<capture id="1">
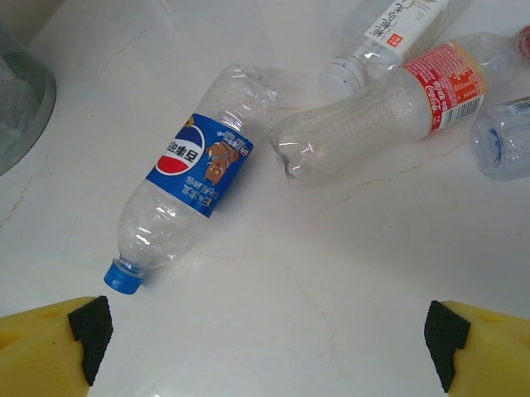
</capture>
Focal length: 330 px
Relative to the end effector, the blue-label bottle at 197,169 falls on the left.
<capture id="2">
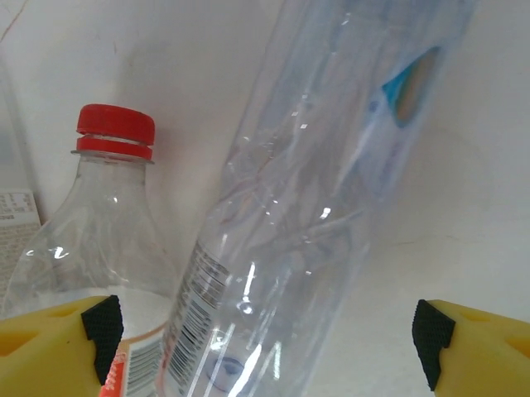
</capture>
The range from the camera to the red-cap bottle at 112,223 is 134 mm.
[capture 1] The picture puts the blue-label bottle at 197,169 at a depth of 273 mm.
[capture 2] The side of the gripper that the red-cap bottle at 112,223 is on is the left.
